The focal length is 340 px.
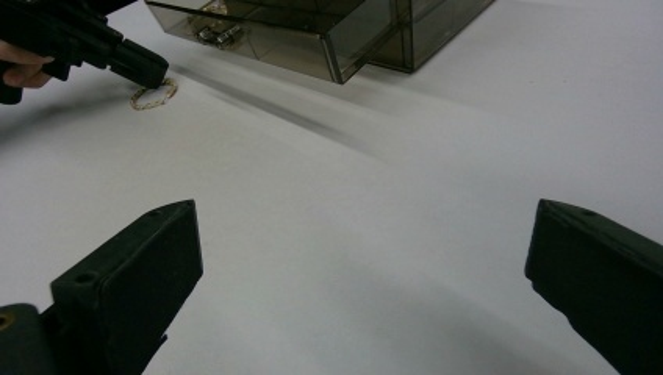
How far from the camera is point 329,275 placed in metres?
0.149

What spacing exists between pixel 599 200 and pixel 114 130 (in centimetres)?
32.6

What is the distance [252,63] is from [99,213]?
0.178 m

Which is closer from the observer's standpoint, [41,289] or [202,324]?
[202,324]

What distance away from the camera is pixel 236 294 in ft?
0.498

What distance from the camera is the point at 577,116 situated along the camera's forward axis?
0.182m

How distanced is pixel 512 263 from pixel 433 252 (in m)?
0.030

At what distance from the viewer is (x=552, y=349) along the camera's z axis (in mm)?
113

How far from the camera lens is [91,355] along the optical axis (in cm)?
5.7

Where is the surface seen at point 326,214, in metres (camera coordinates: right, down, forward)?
(-0.002, 0.014, 0.172)

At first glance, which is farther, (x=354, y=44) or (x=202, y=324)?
(x=354, y=44)

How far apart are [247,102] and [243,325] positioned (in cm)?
17.6

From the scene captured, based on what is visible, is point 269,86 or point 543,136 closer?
point 543,136

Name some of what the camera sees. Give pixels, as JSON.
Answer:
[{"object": "bracelet", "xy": [155, 96]}]

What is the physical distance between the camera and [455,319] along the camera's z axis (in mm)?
126

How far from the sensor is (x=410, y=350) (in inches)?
4.78

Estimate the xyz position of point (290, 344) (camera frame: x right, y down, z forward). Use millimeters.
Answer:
(-16, 61, 132)

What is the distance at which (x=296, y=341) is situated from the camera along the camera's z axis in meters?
0.132
